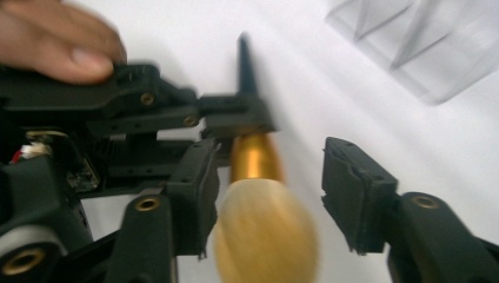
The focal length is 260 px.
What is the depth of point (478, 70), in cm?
18.6
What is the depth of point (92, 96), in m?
0.108
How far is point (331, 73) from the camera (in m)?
0.210
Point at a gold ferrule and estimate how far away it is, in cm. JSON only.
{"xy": [255, 162], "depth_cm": 12.7}
